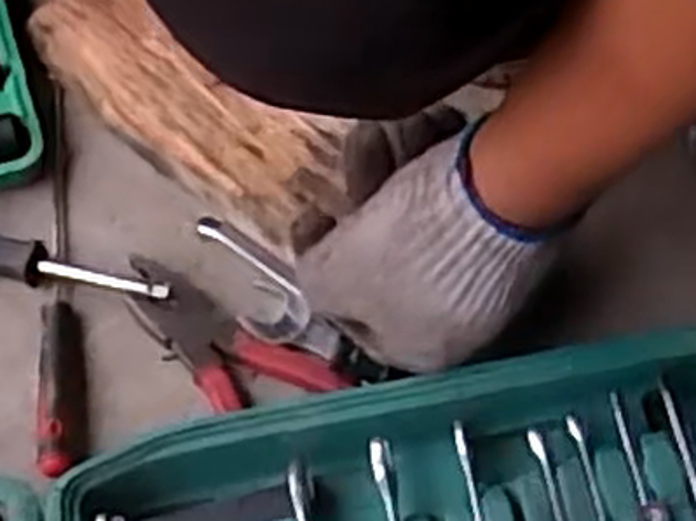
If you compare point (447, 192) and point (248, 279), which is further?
point (248, 279)

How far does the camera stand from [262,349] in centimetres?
57.0

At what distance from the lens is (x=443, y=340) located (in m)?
0.494

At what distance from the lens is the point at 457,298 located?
1.575 ft

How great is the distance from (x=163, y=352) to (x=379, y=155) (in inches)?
5.79

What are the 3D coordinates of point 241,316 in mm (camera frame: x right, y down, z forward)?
(-52, 27, 593)

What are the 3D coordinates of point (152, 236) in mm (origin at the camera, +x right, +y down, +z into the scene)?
(-99, -12, 614)

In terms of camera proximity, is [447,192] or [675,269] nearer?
[447,192]

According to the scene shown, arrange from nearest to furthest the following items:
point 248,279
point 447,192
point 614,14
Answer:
1. point 614,14
2. point 447,192
3. point 248,279

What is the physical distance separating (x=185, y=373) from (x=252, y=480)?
0.268ft

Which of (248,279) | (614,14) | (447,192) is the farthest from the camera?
(248,279)

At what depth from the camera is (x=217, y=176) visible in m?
0.590

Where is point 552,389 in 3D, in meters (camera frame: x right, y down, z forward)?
(0.085, 0.054, 0.503)

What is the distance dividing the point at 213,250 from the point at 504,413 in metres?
0.182

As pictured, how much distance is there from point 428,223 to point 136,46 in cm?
24.7

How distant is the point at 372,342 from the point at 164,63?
0.213m

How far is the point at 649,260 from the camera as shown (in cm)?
61.1

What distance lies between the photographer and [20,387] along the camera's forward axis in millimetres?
569

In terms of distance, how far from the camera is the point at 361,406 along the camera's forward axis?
0.511 meters

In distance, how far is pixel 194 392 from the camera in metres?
0.569

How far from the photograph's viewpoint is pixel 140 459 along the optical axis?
1.659ft

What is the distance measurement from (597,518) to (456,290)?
0.104 m

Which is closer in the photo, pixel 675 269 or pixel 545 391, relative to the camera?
pixel 545 391
